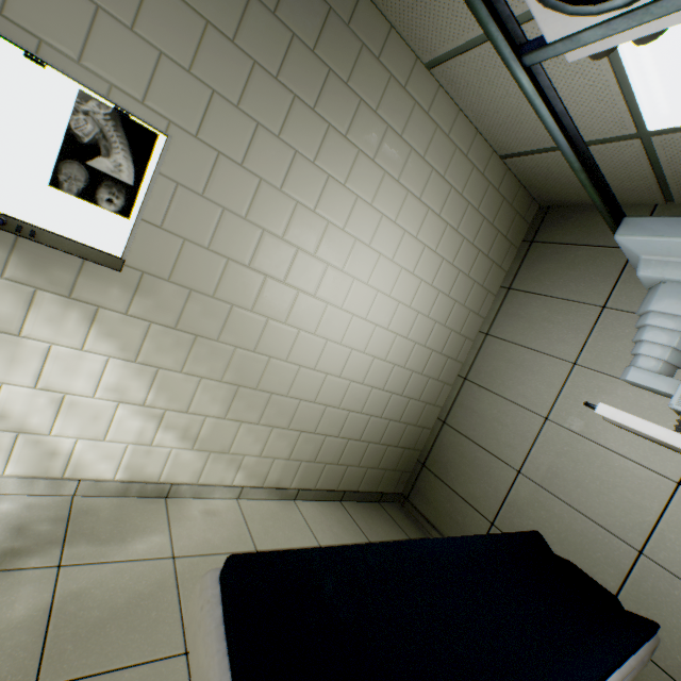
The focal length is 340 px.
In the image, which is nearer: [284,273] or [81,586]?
[81,586]

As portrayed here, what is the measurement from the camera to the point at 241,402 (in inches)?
91.8

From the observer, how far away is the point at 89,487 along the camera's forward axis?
198cm

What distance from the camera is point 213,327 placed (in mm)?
2086

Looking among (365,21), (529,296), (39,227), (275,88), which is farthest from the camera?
(529,296)

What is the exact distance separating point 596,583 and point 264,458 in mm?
2134

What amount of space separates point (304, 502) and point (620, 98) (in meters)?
3.42

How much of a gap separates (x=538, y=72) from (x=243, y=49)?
1.42 m

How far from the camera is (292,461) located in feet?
8.89

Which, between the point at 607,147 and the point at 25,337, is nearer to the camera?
the point at 25,337

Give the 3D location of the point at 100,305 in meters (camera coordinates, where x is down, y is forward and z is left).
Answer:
(-0.18, 1.76, 1.24)

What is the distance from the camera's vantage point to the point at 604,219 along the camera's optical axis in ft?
6.17

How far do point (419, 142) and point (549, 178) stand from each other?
1232 mm

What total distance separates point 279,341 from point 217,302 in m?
0.49

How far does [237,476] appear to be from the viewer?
250cm

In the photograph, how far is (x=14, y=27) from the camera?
1.35 m

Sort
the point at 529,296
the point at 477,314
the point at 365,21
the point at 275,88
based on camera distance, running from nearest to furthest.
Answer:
the point at 275,88 → the point at 365,21 → the point at 529,296 → the point at 477,314

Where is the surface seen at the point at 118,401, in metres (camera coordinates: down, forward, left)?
(0.35, 1.94, 1.26)

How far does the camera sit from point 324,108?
203cm

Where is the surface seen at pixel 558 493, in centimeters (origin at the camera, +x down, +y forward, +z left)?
(113, 253, -162)

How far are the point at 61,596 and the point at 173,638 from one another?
51 cm

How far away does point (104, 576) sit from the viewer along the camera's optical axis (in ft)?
5.26

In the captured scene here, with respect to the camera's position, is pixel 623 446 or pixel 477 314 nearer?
pixel 623 446
